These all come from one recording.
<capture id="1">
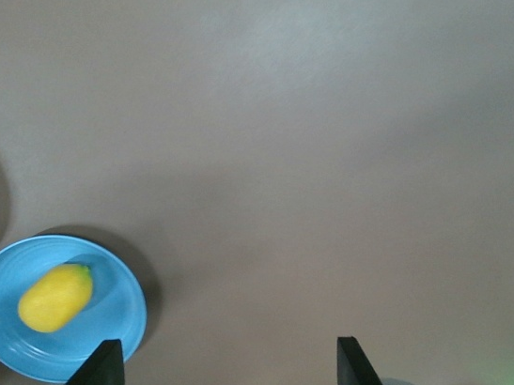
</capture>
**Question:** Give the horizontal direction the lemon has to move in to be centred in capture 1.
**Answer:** right

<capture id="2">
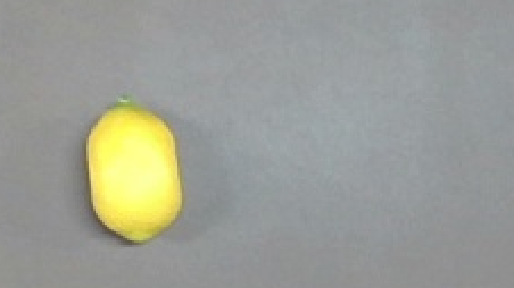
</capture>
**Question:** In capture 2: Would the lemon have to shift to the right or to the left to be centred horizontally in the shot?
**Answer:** right

